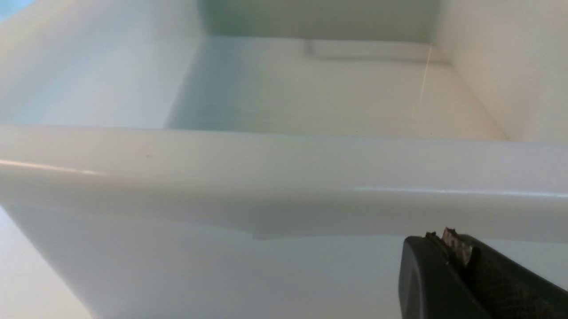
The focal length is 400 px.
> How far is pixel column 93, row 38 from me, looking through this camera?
Pixel column 93, row 38 sits about 23.9 centimetres away.
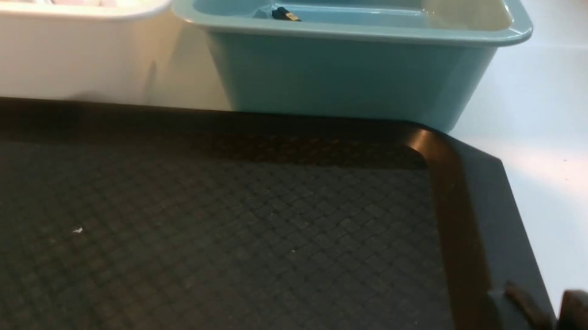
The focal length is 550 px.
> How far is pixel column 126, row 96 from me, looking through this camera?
Pixel column 126, row 96 sits about 43.9 centimetres away.
